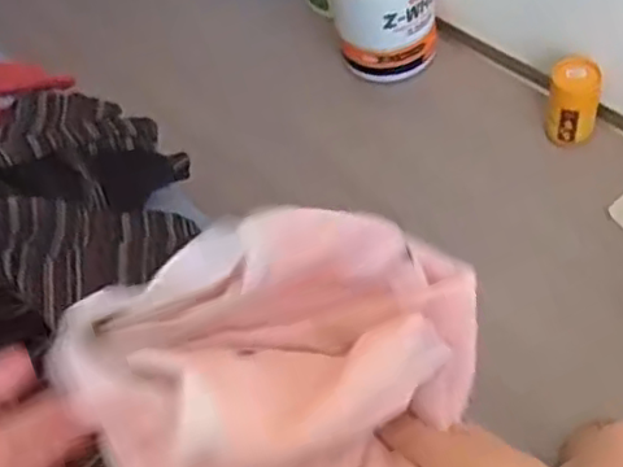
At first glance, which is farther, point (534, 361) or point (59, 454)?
point (534, 361)

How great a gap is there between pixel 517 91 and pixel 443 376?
1.007 metres

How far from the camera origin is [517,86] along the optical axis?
1.357 m

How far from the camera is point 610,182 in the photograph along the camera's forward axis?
123.1 centimetres

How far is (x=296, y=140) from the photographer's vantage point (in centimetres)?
148.0

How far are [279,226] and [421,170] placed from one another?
38.83 inches

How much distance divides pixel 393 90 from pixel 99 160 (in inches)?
32.35

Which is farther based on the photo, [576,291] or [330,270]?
[576,291]

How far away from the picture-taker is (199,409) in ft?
1.205

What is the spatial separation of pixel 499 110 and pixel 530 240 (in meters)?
0.262

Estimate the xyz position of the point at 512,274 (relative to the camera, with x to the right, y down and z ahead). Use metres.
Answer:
(0.338, 0.068, 1.240)

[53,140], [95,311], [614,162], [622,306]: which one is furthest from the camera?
[614,162]

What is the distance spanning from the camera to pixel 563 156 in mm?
1264

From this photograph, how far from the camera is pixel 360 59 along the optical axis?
1.442 m

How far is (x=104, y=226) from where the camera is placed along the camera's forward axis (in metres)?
0.680

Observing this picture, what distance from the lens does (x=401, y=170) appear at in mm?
1385

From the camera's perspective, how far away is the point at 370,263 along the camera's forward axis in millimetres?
477

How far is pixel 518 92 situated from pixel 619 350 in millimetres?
501

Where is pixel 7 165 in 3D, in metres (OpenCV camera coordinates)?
(-0.267, -0.058, 0.720)

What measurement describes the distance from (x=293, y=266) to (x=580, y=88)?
97.8cm

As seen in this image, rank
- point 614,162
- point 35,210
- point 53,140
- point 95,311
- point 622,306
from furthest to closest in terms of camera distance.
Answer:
point 614,162, point 622,306, point 53,140, point 35,210, point 95,311

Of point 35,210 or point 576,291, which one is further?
point 576,291

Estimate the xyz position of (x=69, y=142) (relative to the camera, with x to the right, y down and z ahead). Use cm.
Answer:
(-22.7, -8.5, 76.7)
